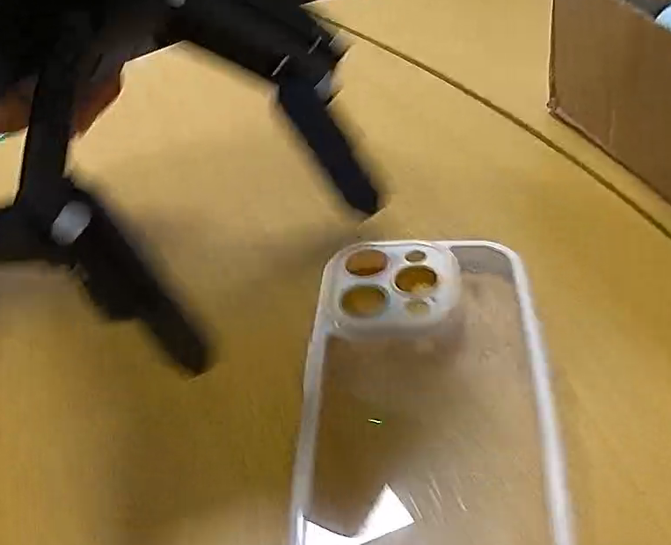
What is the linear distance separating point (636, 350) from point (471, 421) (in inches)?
2.39

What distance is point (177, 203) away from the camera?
0.833ft

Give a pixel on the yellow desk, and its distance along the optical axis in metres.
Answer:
(122, 505), 0.133 metres

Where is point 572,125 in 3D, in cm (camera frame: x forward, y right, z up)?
(26.3, 12.3, 8.5)

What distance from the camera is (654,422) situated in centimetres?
12.9

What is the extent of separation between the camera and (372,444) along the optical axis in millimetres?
139

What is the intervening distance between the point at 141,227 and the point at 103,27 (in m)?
0.108

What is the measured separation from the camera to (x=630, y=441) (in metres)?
0.126

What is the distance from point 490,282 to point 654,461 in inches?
3.29

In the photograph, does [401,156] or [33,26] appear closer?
[33,26]

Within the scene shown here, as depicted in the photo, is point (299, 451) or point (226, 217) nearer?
point (299, 451)

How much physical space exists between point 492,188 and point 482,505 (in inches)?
5.64

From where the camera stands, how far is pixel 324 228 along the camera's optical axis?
218 millimetres

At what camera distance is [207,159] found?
0.284 metres

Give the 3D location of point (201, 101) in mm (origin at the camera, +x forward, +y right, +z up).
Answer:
(361, -94, 124)

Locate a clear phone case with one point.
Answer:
(430, 452)

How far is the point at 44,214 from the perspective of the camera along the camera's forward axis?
0.364 ft

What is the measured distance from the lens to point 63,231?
4.43 inches

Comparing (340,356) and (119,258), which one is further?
(340,356)
